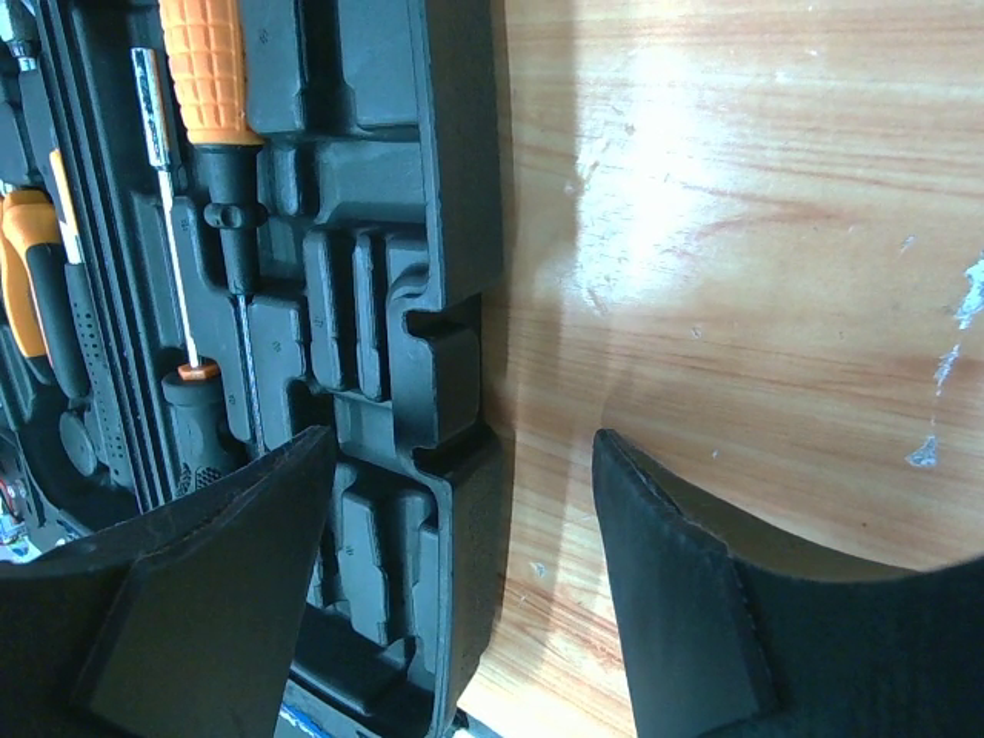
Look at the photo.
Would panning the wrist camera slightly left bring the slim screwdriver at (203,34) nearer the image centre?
Yes.
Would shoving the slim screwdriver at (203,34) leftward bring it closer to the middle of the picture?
No.
